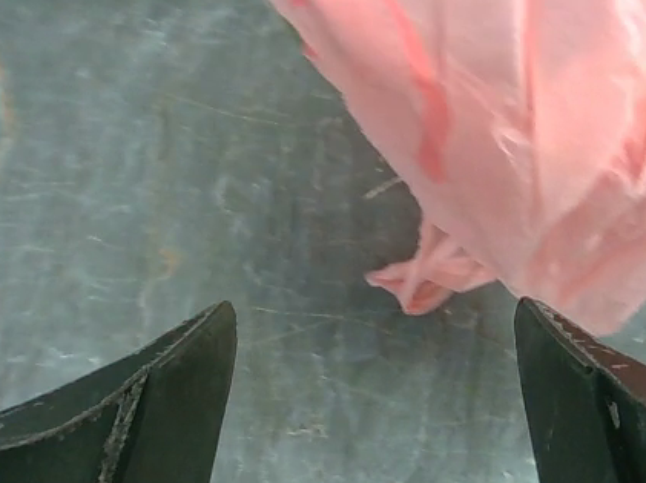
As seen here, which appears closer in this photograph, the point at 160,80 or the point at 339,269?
the point at 339,269

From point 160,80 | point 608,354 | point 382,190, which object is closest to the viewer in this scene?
point 608,354

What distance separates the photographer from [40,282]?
0.422m

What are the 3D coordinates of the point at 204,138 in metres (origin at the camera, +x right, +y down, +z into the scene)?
(-0.077, -0.068, 0.408)

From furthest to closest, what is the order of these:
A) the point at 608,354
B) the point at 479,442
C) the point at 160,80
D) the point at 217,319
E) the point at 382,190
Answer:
the point at 160,80 > the point at 382,190 > the point at 479,442 > the point at 217,319 > the point at 608,354

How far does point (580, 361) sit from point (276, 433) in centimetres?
30.0

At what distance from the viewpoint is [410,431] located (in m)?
0.355

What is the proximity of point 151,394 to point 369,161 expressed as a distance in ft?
0.978

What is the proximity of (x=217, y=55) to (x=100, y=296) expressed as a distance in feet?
0.585

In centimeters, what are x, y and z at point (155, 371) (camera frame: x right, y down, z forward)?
(-2.7, 2.2, 10.2)

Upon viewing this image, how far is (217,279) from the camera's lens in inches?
15.52

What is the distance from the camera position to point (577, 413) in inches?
3.87

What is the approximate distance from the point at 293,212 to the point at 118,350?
14.5 centimetres

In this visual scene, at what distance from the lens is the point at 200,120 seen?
41.0 cm

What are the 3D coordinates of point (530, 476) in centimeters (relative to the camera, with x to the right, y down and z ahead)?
(12.0, 13.6, 33.7)

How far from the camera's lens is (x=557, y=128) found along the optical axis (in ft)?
0.491

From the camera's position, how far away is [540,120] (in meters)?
0.150

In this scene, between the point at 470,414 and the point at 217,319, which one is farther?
the point at 470,414

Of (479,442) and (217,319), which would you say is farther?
(479,442)

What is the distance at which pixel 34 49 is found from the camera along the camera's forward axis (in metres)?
0.446

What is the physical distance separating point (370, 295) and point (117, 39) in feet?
0.829

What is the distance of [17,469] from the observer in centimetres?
6.4

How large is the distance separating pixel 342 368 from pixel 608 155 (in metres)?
0.251
